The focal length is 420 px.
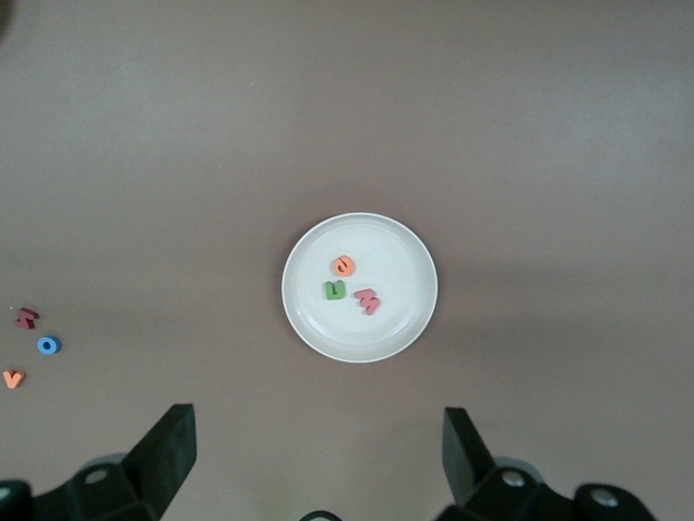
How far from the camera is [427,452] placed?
0.613 metres

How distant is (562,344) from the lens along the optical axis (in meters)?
0.581

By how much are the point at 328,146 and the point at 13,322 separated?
19.04 inches

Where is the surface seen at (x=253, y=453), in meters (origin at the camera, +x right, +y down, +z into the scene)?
(-0.136, 0.281, 0.611)

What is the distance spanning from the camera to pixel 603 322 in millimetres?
575

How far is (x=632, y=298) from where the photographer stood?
569mm

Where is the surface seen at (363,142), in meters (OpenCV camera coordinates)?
(0.021, -0.147, 0.525)

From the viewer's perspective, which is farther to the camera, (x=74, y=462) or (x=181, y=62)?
(x=74, y=462)

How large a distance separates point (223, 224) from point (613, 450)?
2.123 feet

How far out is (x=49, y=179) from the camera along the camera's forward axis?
530mm

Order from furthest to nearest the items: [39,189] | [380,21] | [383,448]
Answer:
[383,448] > [39,189] > [380,21]

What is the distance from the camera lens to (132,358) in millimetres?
580

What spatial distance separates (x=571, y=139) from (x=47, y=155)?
25.82 inches

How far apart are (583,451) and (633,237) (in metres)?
0.321

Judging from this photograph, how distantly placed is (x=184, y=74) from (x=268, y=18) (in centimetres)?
12.1

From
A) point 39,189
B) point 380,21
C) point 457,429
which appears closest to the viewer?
point 457,429

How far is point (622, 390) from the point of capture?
595 mm

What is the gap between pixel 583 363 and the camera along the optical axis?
587 mm

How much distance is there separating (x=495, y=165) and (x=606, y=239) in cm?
18.2

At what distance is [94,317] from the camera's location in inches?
22.32

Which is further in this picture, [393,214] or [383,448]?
[383,448]

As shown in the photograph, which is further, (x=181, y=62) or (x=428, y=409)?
(x=428, y=409)

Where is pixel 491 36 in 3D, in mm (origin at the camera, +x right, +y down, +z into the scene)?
(174, -269, 503)
